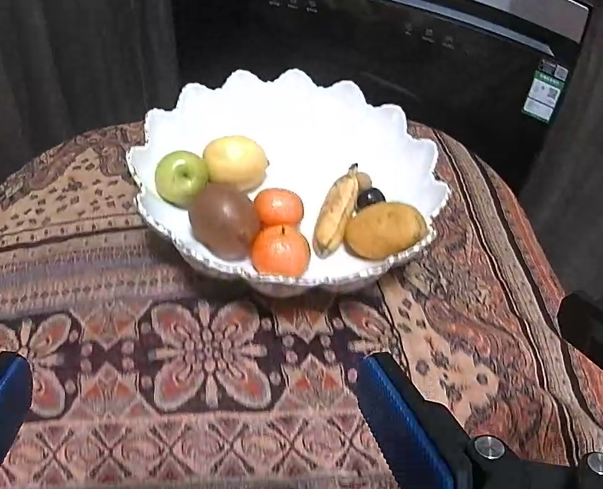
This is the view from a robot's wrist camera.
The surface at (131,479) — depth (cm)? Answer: about 24.1 cm
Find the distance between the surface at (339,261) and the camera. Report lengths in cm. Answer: about 37.9 cm
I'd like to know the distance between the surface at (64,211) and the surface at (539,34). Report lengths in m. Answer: about 0.600 m
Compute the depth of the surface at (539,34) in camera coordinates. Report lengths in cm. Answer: about 45.9 cm
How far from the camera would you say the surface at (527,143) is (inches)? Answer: about 22.3 in
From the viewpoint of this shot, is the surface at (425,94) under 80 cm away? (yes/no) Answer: yes
